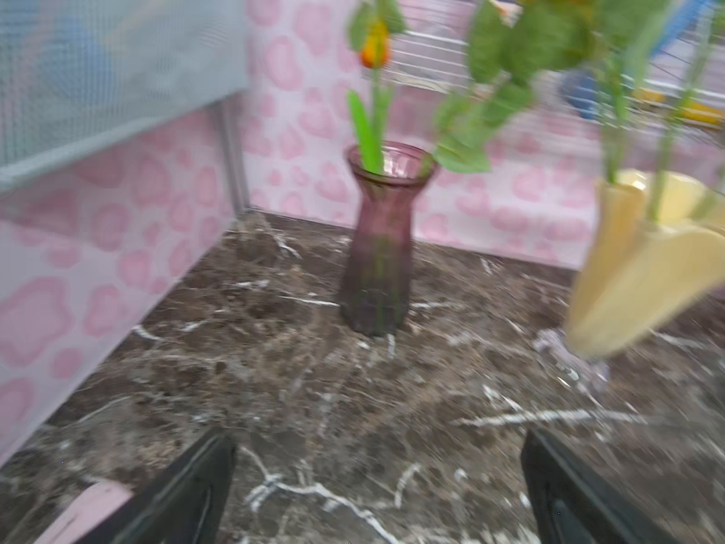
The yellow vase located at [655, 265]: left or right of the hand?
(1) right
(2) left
1
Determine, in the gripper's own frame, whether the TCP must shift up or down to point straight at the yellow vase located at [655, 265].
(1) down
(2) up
1
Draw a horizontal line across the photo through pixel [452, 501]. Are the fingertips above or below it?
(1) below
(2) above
2
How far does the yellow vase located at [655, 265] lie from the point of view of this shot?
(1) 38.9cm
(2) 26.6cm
2
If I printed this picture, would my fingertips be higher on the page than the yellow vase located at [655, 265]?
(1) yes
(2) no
2
